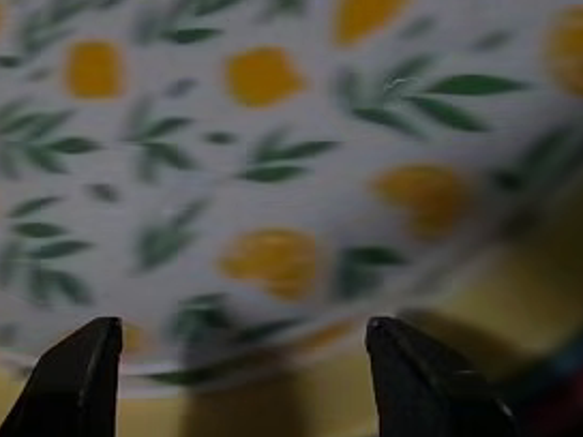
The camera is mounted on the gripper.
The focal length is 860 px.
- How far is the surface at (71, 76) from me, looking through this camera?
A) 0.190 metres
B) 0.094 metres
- A) 0.190 metres
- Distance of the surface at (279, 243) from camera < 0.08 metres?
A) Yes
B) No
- B) No
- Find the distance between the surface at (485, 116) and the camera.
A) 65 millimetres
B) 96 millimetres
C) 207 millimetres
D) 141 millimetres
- D) 141 millimetres
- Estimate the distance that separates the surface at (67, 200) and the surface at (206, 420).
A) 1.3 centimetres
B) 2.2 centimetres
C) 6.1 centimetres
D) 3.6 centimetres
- C) 6.1 centimetres
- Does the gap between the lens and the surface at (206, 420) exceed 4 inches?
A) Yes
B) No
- A) Yes
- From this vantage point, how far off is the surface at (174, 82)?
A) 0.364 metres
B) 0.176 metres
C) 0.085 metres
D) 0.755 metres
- B) 0.176 metres
